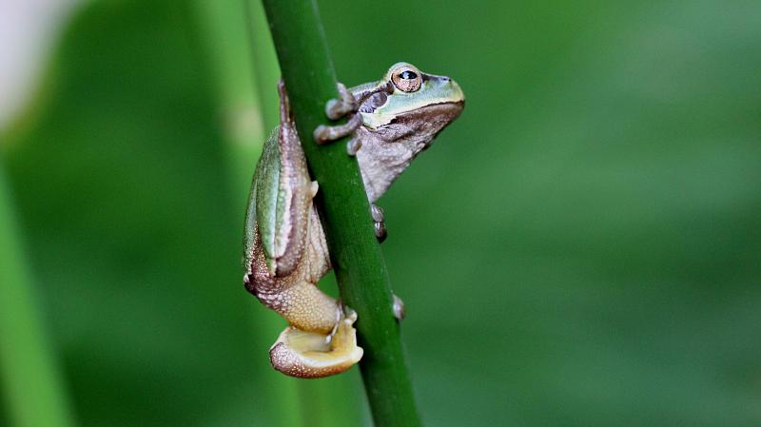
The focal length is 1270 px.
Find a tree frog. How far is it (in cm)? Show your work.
Position in the image: (298, 220)
Edges: (272, 362), (398, 63)
Size in the image = sqrt((398 - 272)**2 + (362 - 63)**2) = 324 px
True size ~ 3.5 cm
Distance from the camera = focal length * true size / size in the image = 1270 * 3.5 / 324 = 13.7 cm
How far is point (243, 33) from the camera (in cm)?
13.8
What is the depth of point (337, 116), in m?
0.107
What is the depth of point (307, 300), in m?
0.138
